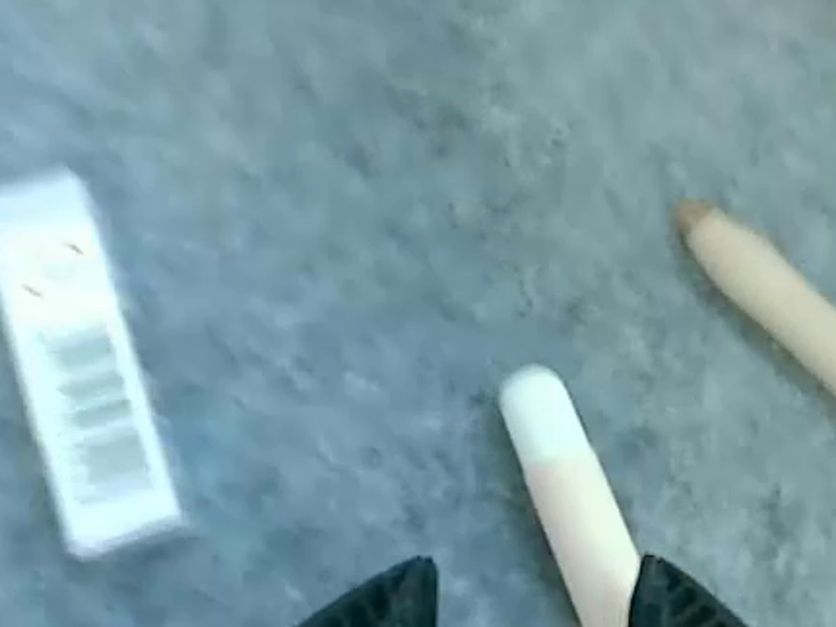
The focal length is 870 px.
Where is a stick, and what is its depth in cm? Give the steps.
Position in the image: (578, 503)
Endpoints: (565, 584), (639, 554)
Span in the image = sqrt((639 - 565)^2 + (584 - 554)^2) = 80 px
Actual span: about 1.2 cm
Distance from the camera = focal length * actual span / span in the image = 870 * 1.2 / 80 = 13.1 cm
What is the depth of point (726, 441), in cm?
13.9
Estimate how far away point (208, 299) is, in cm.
14.0
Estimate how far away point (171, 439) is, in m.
0.133
